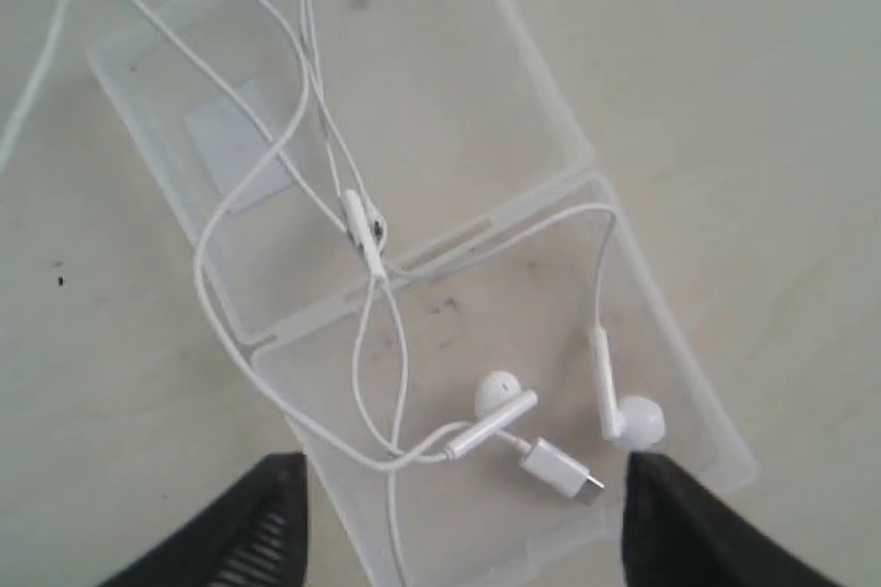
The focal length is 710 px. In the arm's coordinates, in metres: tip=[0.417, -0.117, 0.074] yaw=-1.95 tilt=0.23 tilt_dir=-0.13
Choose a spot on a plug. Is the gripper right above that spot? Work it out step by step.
Plug: pixel (561, 471)
Going straight down, the gripper lands at: (486, 382)
Gap right in the image ≈ 0.022 m
Gap up in the image ≈ -0.026 m
Image right, in the arm's axes = (cos(yaw), sin(yaw)) = (cos(-1.95), sin(-1.95)) = (-0.370, -0.929)
Image up, in the arm's axes = (-sin(yaw), cos(yaw)) = (0.929, -0.370)
Move = gap right * image right + gap up * image up = 0.022 * (-0.370, -0.929) + (-0.026) * (0.929, -0.370) = (-0.032, -0.011) m
Target = tip + move = (0.417, -0.117) + (-0.032, -0.011) = (0.385, -0.128) m
Length of the move = sqrt((-0.032)^2 + (-0.011)^2) = 0.034 m
Lined up (within 0.02 m)? 0.034 >= 0.02, so no
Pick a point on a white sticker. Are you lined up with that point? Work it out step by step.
White sticker: pixel (235, 140)
Going straight down, the gripper lands at: (486, 382)
Gap right in the image ≈ -0.075 m
Gap up in the image ≈ 0.070 m
Image right, in the arm's axes = (cos(yaw), sin(yaw)) = (cos(-1.95), sin(-1.95)) = (-0.370, -0.929)
Image up, in the arm's axes = (-sin(yaw), cos(yaw)) = (0.929, -0.370)
Move = gap right * image right + gap up * image up = -0.075 * (-0.370, -0.929) + 0.070 * (0.929, -0.370) = (0.093, 0.044) m
Target = tip + move = (0.417, -0.117) + (0.093, 0.044) = (0.510, -0.073) m
Length of the move = sqrt(0.093^2 + 0.044^2) = 0.103 m
Lined up (within 0.02 m)? 0.103 >= 0.02, so no
